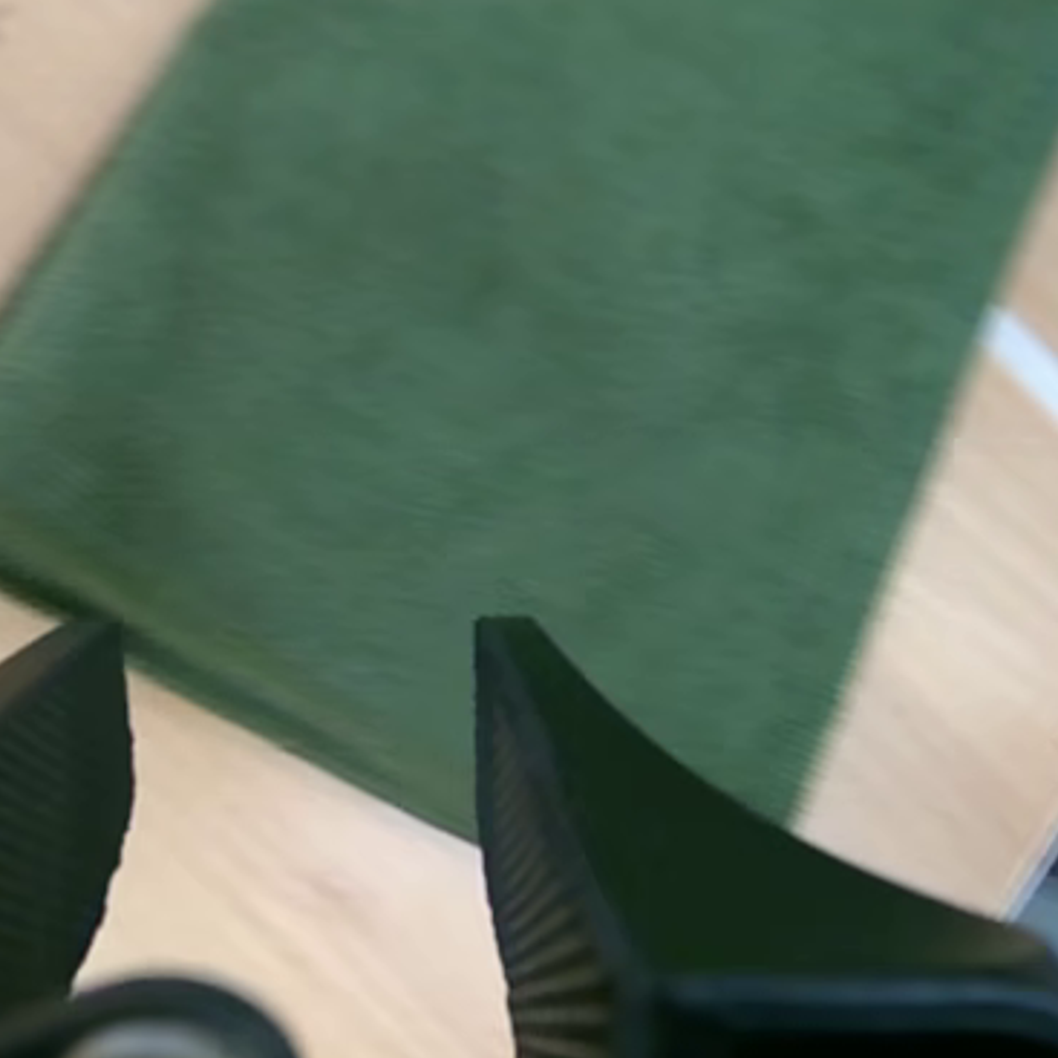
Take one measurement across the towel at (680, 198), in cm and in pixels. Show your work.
Real size ~ 20.0 cm
Endpoints: (212, 5), (980, 322)
Apparent size = sqrt((980 - 212)**2 + (322 - 5)**2) = 831 px
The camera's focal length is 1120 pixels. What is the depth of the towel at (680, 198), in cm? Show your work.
Distance from the camera = focal length * real size / apparent size = 1120 * 20.0 / 831 = 27.0 cm
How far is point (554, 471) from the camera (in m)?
0.25
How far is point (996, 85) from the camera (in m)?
0.29
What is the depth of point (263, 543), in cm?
22.8
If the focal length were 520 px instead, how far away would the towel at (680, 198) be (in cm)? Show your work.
Distance from the camera = focal length * real size / apparent size = 520 * 20.0 / 831 = 12.5 cm
